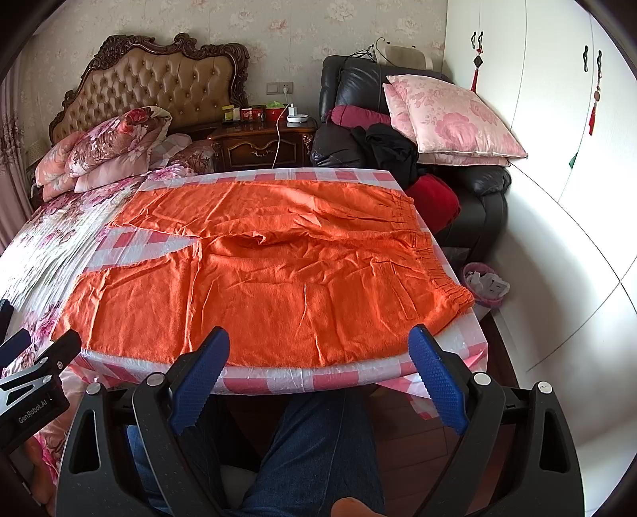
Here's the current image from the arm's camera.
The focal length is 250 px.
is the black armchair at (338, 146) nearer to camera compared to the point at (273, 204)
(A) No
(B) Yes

(A)

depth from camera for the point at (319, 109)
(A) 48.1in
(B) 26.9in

(A)

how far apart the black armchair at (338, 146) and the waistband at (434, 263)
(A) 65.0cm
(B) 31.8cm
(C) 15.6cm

(A)

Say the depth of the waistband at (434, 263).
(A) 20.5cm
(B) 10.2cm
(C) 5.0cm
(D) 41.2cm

(D)

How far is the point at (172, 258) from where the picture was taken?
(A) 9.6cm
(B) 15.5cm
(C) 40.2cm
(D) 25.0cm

(C)

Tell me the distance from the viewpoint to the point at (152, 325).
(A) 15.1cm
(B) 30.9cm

(B)

